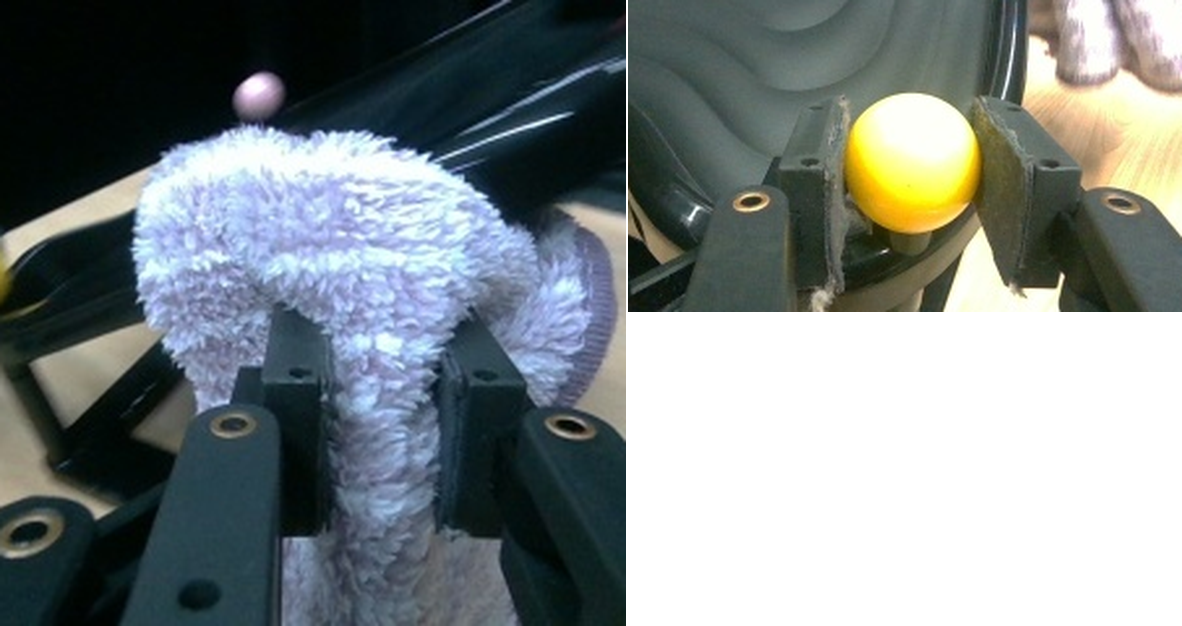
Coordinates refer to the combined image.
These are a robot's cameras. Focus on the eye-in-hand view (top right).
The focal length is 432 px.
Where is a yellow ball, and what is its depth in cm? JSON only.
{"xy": [910, 161], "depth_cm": 8.6}
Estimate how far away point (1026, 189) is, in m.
0.07
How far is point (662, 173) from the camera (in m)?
0.11
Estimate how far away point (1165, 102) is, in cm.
38.8
